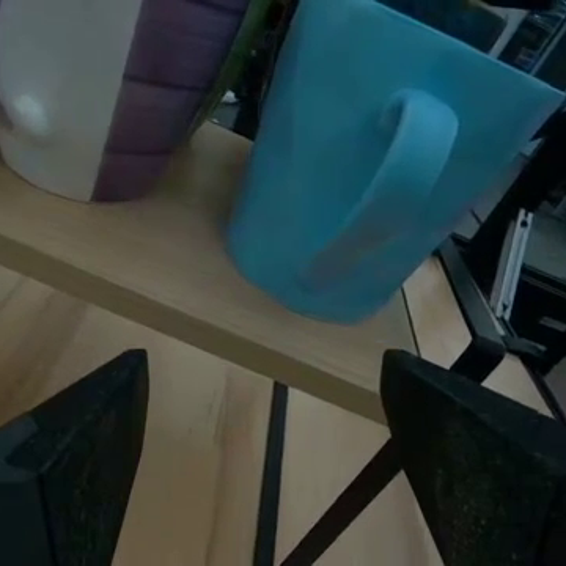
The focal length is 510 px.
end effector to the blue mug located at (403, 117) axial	1.2 in
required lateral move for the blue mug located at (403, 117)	right
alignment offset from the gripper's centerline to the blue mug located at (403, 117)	right by 1.3 in and up by 2.1 in
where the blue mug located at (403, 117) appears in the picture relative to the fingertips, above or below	above
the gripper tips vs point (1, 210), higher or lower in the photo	lower
